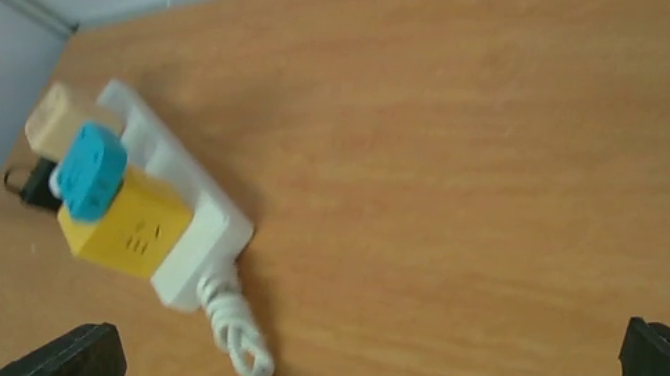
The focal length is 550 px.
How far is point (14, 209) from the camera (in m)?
0.655
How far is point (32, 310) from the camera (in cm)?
53.3
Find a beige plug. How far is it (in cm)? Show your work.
Pixel: (64, 109)
Edges: (54, 160), (90, 98)
Span in the image = √((90 - 54)² + (160 - 98)²) = 72 px
Physical span ≈ 6.4 cm
Distance = focal length · physical span / span in the image = 550 · 6.4 / 72 = 48.9 cm
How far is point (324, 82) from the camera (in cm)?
43.1
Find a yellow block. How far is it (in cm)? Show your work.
Pixel: (132, 239)
Edges: (92, 261), (151, 177)
Span in the image = √((151 - 92)² + (261 - 177)²) = 103 px
Physical span ≈ 6.7 cm
Distance = focal length · physical span / span in the image = 550 · 6.7 / 103 = 35.8 cm
